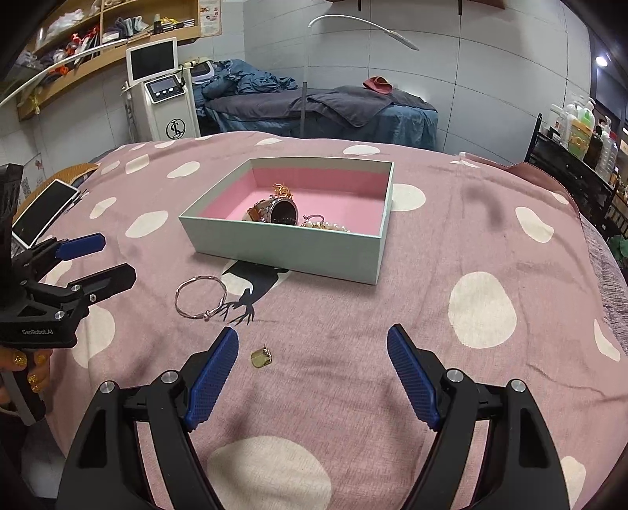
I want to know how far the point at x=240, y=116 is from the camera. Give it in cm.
122.9 cm

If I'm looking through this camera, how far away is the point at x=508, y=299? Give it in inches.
6.0 in

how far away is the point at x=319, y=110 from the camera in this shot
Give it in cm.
76.8 cm

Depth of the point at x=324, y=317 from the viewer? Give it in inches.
6.8 in

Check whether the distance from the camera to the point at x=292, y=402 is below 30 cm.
yep

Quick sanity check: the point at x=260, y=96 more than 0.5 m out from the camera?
yep

